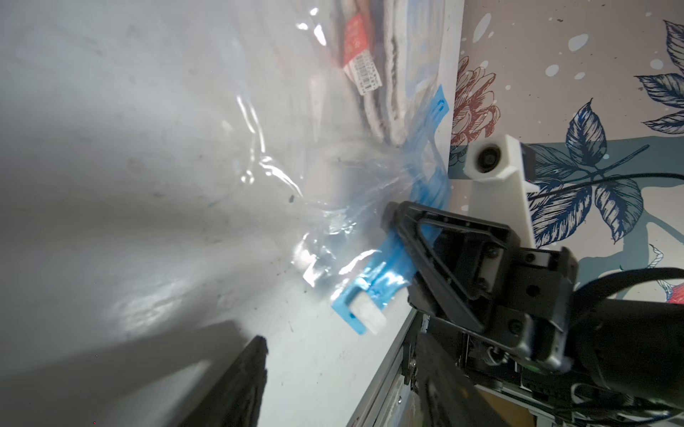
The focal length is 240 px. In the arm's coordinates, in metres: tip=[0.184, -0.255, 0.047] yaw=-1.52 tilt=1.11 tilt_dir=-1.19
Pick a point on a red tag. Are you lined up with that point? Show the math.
Red tag: pixel (355, 31)
Spot straight below the gripper: (276, 319)
Offset right in the image ~ 0.057 m
Offset up in the image ~ 0.132 m
Image right, in the arm's axes = (cos(yaw), sin(yaw)) = (cos(-1.52), sin(-1.52)) = (0.051, -0.999)
Image up, in the arm's axes = (-sin(yaw), cos(yaw)) = (0.999, 0.051)
Move = offset right * image right + offset up * image up = 0.057 * (0.051, -0.999) + 0.132 * (0.999, 0.051) = (0.135, -0.050) m
New position = tip + move = (0.184, -0.255) + (0.135, -0.050) = (0.319, -0.305) m
Length of the move = sqrt(0.135**2 + (-0.050)**2) = 0.144 m
Lined up (within 0.02 m)? 0.144 >= 0.02, so no
